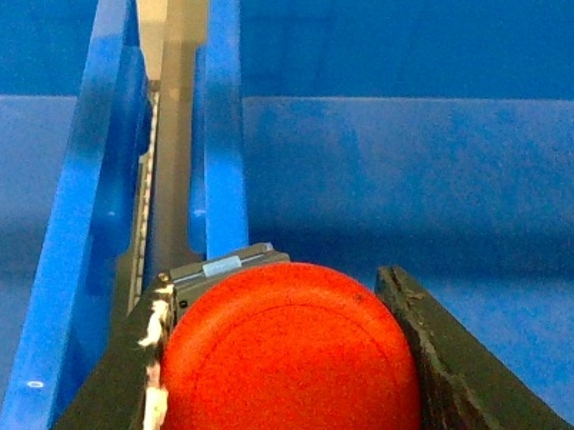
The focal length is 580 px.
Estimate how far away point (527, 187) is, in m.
0.420
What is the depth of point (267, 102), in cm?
45.1
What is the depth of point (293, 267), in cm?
8.2
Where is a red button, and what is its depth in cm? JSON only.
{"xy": [289, 383], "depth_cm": 7.7}
